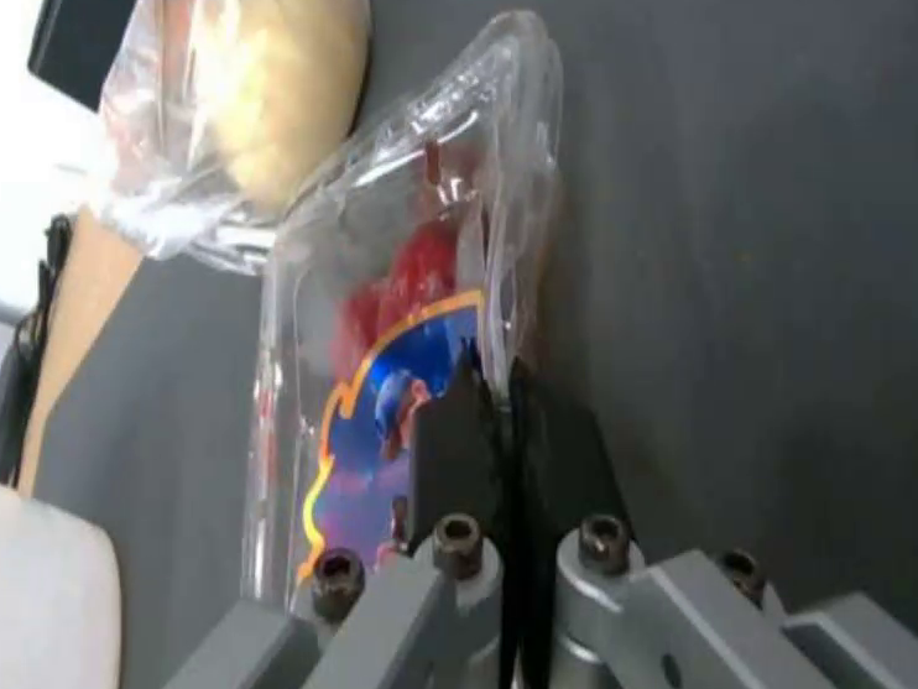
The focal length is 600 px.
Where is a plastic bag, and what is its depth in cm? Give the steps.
Position in the image: (233, 84)
Edge pixels: (108, 76), (351, 116)
Span in pixels = sqrt((351 - 108)**2 + (116 - 76)**2) = 246 px
Actual span ~ 9.1 cm
Distance = focal length * actual span / span in pixels = 600 * 9.1 / 246 = 22.2 cm
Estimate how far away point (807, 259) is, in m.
0.110
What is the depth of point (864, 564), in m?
0.095
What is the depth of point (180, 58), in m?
0.215
